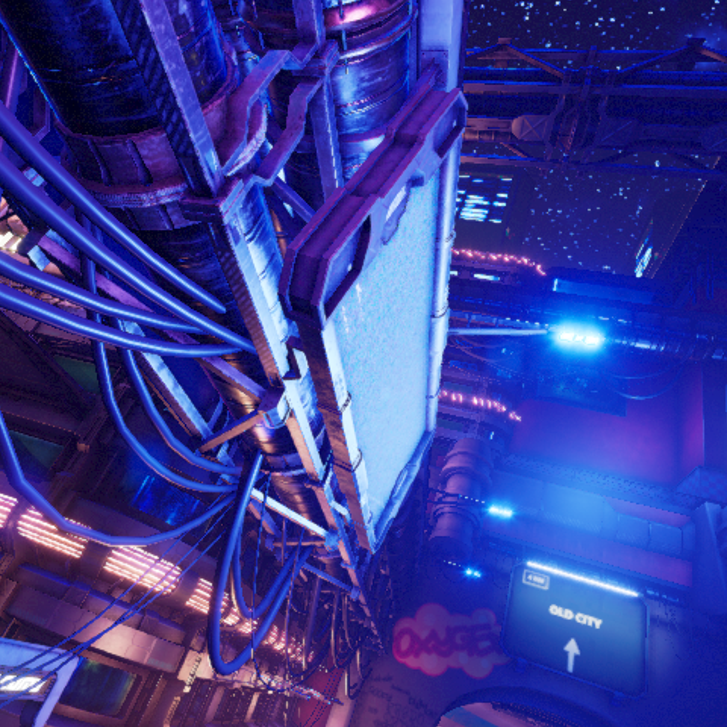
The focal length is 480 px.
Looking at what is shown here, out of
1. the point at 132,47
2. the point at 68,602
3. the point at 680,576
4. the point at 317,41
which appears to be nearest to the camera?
the point at 132,47

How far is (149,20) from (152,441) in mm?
12413

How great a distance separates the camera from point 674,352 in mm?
46581

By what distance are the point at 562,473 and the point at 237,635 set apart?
3659 cm

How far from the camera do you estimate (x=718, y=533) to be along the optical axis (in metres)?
29.9

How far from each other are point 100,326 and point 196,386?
4.54 m

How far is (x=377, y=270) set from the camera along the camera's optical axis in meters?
5.09

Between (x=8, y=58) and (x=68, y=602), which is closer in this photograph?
(x=8, y=58)

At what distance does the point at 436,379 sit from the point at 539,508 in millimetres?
29471

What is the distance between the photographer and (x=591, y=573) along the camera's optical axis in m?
32.5

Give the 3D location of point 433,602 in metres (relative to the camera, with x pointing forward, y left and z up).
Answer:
(29.63, -4.40, -15.17)

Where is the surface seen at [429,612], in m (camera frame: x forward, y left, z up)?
(29.26, -4.07, -15.69)

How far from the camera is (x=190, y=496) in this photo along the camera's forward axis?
1385cm

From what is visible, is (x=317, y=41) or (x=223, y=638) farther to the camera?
(x=223, y=638)

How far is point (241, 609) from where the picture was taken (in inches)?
331

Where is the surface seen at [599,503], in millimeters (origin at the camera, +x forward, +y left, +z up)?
(34269, -16417, -9999)

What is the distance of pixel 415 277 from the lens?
6305mm

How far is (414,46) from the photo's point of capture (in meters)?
6.63

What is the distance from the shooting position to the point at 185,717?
14425 millimetres

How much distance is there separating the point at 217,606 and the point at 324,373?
15.6 feet

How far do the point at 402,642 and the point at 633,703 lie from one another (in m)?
12.8

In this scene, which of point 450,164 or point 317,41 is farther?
point 450,164

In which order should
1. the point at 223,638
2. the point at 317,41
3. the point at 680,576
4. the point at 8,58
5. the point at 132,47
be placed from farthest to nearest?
the point at 680,576, the point at 223,638, the point at 317,41, the point at 8,58, the point at 132,47
